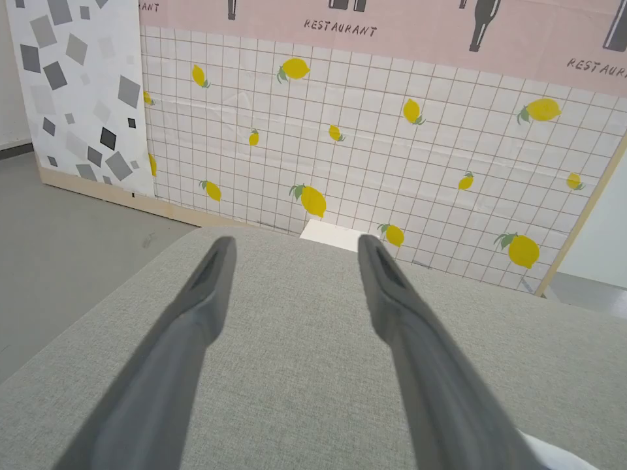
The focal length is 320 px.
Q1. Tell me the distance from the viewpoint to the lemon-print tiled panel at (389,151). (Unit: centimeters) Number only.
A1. 84.5

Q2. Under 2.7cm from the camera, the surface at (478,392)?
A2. no

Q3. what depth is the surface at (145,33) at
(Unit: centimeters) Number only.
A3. 81.5

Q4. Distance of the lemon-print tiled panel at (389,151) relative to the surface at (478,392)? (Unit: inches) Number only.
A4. 32.9

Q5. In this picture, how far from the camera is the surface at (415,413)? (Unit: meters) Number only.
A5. 0.069

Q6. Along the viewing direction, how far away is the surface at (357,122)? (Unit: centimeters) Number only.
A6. 82.7

